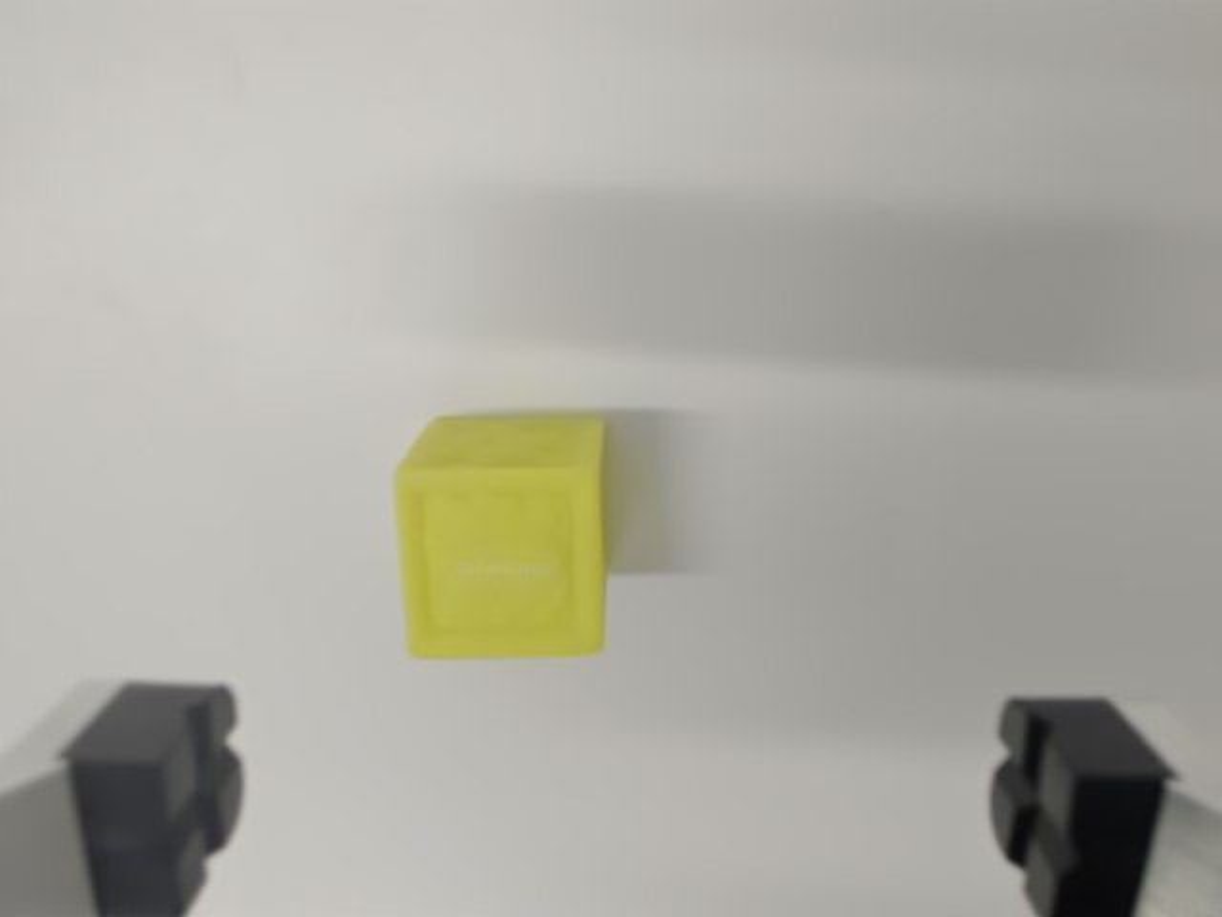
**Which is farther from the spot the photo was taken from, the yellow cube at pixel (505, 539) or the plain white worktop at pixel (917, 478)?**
the plain white worktop

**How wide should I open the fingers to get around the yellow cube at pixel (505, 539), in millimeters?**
approx. 54 mm

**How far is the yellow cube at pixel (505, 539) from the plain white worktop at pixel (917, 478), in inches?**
approx. 5.2 in

